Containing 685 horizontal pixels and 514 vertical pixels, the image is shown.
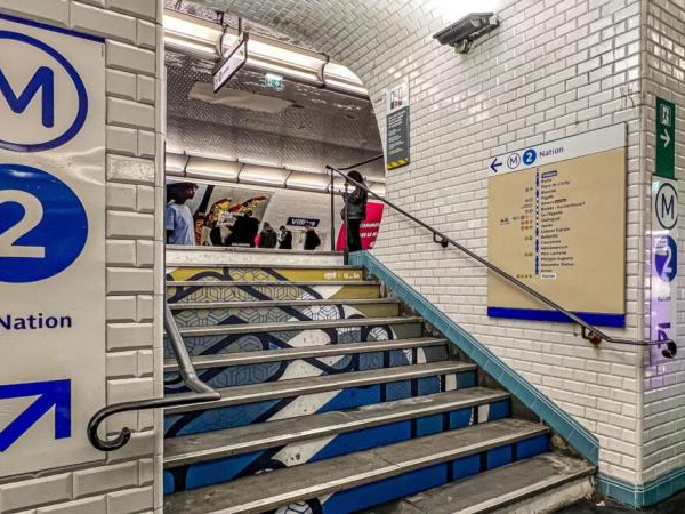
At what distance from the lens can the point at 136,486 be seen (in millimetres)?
1529

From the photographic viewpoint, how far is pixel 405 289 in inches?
174

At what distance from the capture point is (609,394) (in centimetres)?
285

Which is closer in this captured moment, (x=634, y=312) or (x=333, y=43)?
(x=634, y=312)

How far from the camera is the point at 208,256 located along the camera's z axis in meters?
4.73

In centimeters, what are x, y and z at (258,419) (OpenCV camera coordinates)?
(-50, 97, 286)

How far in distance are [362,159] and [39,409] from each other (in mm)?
10519

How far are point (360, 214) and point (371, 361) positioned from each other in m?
2.34

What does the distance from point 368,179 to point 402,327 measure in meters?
9.44

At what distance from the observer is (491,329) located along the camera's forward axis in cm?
362

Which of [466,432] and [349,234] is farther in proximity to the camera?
[349,234]

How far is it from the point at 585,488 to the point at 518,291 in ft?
4.20

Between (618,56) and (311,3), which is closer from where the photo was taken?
(618,56)

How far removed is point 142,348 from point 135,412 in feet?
0.65

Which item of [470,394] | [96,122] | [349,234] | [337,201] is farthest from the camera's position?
[337,201]

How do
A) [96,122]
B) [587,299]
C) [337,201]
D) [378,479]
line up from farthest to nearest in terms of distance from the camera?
[337,201] > [587,299] > [378,479] > [96,122]

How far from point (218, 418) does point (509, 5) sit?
11.4 ft

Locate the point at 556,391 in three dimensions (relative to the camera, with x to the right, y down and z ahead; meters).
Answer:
(1.43, 0.90, 3.16)

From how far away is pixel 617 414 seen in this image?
9.23 feet

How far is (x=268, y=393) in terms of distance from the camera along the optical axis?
2887 millimetres

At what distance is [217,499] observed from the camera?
2.21m

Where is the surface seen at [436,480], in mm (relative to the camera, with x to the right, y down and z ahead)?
(536, 1267, 2696)

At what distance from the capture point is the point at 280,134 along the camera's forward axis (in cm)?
952
